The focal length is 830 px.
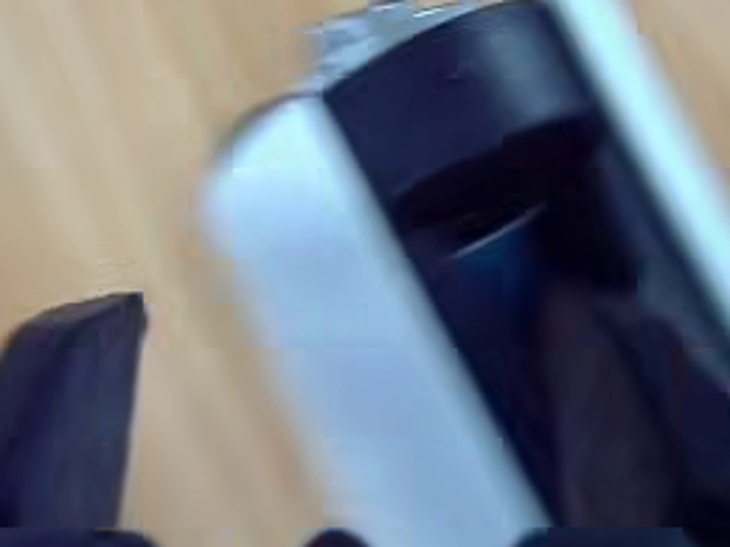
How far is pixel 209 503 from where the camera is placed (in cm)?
34.4

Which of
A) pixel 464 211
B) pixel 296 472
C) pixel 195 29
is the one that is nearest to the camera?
pixel 464 211

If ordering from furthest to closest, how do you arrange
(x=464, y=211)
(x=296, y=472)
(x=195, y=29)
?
1. (x=195, y=29)
2. (x=296, y=472)
3. (x=464, y=211)

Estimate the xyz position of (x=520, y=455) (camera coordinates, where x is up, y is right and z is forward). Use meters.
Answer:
(-0.031, 0.027, 0.142)

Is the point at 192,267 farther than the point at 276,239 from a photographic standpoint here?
Yes

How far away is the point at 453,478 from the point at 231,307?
8.84 inches

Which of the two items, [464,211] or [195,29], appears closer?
[464,211]

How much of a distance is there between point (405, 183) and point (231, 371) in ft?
0.732

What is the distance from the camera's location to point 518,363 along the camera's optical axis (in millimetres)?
146

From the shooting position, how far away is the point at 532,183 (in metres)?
0.155

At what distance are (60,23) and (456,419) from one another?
0.308 m

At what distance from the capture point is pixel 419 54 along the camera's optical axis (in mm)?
153

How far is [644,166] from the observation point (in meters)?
0.152

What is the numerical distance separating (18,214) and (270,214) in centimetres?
24.1

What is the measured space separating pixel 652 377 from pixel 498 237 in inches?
2.59

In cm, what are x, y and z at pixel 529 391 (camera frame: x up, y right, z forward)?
(-2.1, 2.9, 14.5)

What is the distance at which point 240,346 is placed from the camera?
0.356 meters

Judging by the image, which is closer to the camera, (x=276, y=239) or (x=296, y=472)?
(x=276, y=239)

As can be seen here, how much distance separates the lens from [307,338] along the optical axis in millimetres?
164

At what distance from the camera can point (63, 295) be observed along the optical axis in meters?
0.355

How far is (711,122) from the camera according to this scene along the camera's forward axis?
15.31 inches

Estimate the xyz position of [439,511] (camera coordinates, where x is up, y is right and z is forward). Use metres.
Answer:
(-0.044, 0.014, 0.152)

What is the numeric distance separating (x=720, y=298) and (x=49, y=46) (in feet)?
1.051
